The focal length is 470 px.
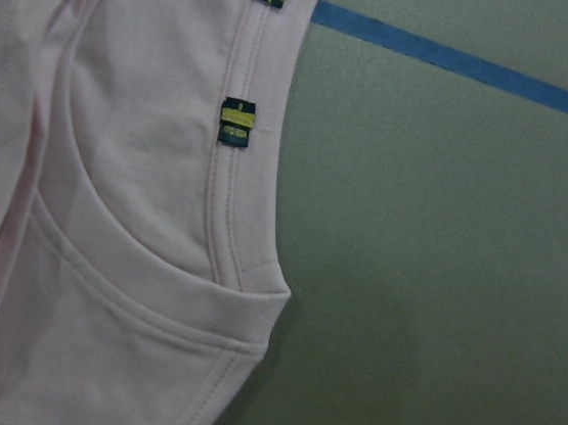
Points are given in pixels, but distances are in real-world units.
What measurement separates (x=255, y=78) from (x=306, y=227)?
6.1cm

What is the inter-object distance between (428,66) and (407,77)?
11mm

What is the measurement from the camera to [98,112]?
6.60 inches

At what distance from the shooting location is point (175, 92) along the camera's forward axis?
0.174 metres

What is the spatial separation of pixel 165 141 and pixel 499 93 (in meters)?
0.142

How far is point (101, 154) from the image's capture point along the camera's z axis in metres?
0.166

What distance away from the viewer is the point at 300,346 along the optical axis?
0.176 m

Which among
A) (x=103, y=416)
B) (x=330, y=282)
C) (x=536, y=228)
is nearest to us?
(x=103, y=416)

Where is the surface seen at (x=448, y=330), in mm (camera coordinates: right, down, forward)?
(65, 47, 190)

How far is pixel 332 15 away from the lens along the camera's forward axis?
0.191 meters

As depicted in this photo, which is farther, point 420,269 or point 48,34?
point 420,269

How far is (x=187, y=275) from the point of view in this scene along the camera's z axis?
0.168 metres

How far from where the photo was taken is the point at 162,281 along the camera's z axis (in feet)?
0.543

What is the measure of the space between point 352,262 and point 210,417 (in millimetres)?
76

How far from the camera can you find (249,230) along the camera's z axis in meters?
0.175

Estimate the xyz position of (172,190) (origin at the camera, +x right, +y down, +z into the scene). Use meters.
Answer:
(-0.040, -0.008, 0.171)

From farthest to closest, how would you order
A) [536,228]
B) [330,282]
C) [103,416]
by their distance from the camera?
[536,228] → [330,282] → [103,416]

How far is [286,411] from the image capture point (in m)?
0.172

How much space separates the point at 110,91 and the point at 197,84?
0.103 ft

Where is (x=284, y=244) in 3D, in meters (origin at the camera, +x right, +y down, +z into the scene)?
(0.000, 0.012, 0.178)

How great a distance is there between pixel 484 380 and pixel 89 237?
16.1 cm

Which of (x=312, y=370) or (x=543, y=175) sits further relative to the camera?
(x=543, y=175)
